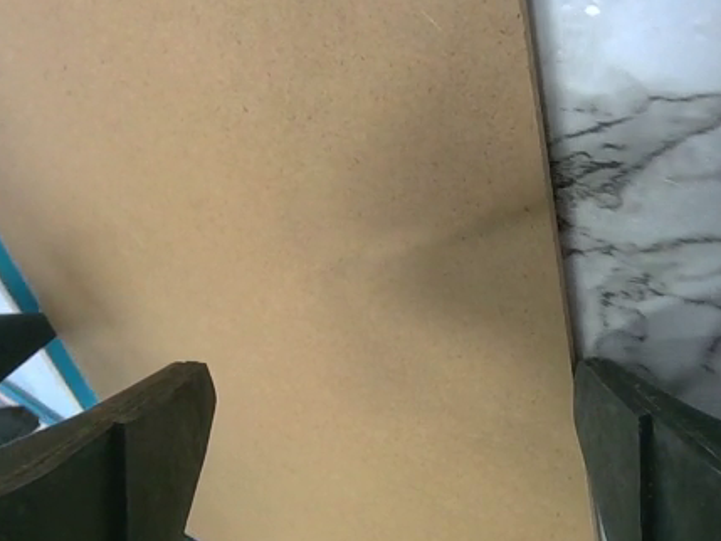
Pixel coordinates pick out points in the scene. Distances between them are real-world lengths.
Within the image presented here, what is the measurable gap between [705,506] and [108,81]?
195mm

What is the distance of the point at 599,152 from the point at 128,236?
193mm

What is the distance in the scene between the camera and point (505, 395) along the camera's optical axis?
0.16m

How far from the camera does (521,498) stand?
0.591ft

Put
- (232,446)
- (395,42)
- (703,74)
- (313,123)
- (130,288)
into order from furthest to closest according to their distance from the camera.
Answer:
(232,446) > (130,288) > (313,123) > (395,42) > (703,74)

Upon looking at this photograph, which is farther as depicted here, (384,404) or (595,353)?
(384,404)

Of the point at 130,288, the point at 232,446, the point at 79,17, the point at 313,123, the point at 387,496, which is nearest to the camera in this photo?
the point at 313,123

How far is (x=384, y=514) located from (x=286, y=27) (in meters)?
0.18

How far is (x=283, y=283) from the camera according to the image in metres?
0.20

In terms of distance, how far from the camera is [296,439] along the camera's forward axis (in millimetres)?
256

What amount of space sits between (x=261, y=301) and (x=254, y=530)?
0.631 ft

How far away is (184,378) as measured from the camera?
0.13 m

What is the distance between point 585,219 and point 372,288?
6.8 centimetres

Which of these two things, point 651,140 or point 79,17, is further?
point 79,17

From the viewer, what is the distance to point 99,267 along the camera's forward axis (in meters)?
0.29

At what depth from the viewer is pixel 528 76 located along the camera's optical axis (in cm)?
11.3

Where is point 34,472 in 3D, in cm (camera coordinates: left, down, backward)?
(4.1, 2.6, -8.7)

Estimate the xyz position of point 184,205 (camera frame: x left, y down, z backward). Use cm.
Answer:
(5.6, -2.0, -21.6)

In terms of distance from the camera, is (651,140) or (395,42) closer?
(651,140)

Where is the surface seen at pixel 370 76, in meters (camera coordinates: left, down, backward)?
(-0.002, -0.040, -0.136)

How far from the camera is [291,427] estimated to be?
0.25 meters

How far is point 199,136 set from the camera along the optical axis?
190 mm

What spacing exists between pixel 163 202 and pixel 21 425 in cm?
13.6
